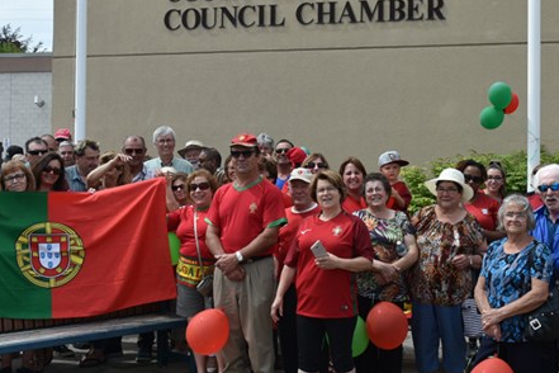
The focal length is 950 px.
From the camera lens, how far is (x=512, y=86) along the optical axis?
15.1 metres

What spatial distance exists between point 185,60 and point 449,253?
10.9m

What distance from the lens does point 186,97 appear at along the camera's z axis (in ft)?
56.9

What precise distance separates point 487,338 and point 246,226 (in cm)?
199

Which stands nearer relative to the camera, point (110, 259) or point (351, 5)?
point (110, 259)

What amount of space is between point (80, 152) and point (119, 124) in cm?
748

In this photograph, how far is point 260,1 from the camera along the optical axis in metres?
16.8

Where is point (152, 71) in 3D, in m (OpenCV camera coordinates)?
(-2.31, -2.11, 17.58)

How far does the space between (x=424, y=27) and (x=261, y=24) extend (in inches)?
116

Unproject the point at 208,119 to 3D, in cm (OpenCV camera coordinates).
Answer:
(-127, -120, 1720)

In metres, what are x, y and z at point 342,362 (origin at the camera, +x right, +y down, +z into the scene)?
(0.45, 1.25, 6.75)

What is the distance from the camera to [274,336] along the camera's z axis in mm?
7902

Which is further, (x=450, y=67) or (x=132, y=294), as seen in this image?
(x=450, y=67)

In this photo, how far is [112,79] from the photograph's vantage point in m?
17.9

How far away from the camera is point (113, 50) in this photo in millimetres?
17869

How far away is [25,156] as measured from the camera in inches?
369

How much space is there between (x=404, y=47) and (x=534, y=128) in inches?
184

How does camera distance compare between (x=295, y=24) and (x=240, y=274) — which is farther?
(x=295, y=24)

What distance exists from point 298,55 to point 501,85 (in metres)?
5.01

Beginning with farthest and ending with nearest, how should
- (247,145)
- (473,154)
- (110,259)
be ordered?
(473,154) → (110,259) → (247,145)

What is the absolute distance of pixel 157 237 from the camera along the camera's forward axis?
8866 millimetres

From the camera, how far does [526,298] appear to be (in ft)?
18.8

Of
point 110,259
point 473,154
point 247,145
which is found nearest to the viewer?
point 247,145
